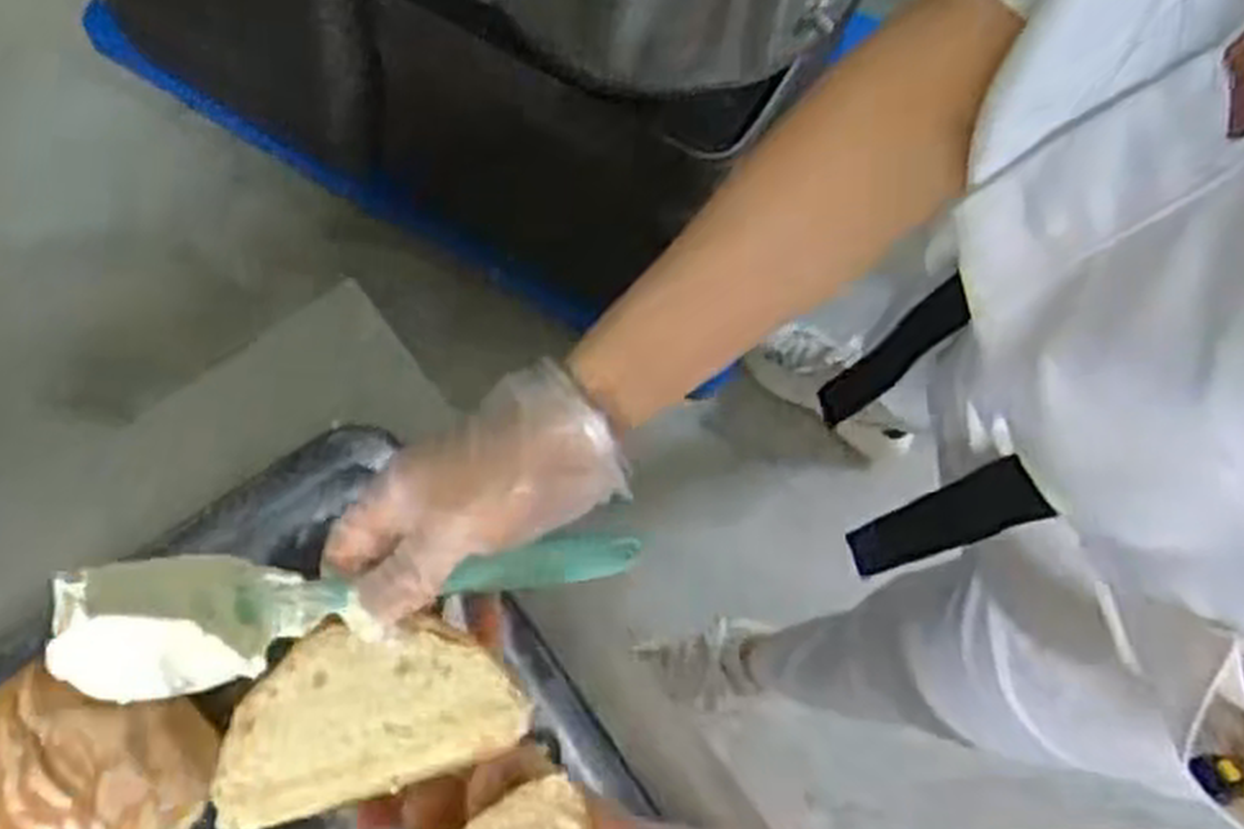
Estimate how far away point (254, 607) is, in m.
0.452
